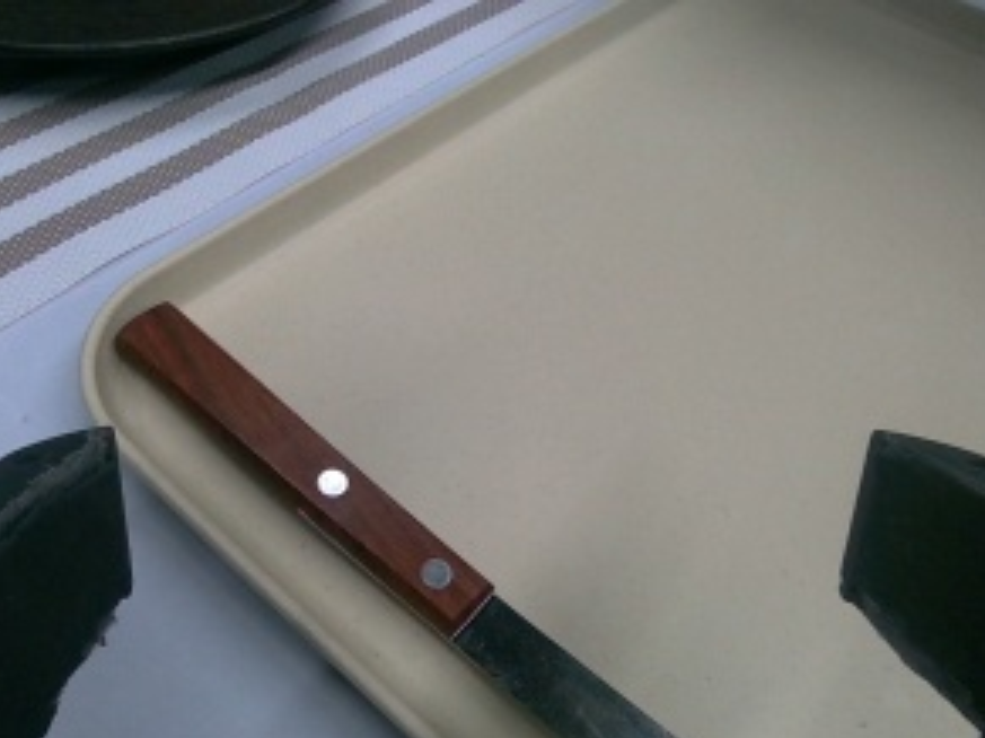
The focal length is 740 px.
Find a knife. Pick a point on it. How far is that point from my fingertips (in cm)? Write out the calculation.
Where the fingertips would meet: at (482, 455), depth ≈ 11.4 cm
Knife: at (313, 472), depth ≈ 15.0 cm
Forward = object depth - fingertip depth = 15.0 - 11.4 = 3.6 cm
Right of the fingertips ≈ -3.1 cm
Down from the fingertips ≈ 0.6 cm
Straight-line distance = √(forward² + right² + down²) = √(3.6² + (-3.1)² + 0.6²) = 4.8 cm
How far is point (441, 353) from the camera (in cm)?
18.4
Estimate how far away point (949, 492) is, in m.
0.074
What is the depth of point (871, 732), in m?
0.141
